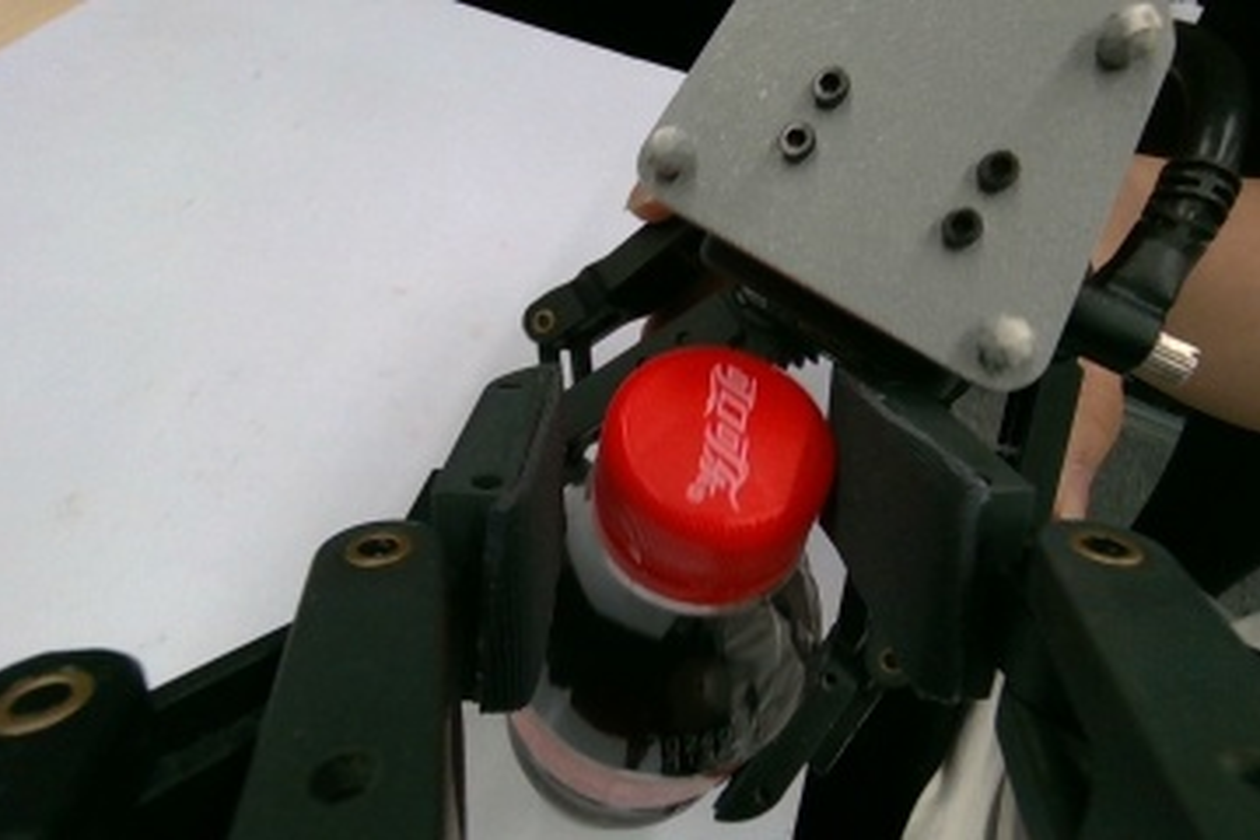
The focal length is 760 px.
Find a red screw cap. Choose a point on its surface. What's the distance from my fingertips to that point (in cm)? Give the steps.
Where the fingertips would meet: at (712, 433), depth ≈ 11.2 cm
Red screw cap: at (708, 470), depth ≈ 9.2 cm
Ahead = object depth - fingertip depth = 9.2 - 11.2 = -2.0 cm
Right of the fingertips ≈ -0.2 cm
Down from the fingertips ≈ 0.4 cm
Total distance = √(ahead² + right² + down²) = √((-2.0)² + (-0.2)² + 0.4²) = 2.0 cm
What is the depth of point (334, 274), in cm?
35.3
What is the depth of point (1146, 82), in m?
0.093
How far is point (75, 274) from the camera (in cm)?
33.2
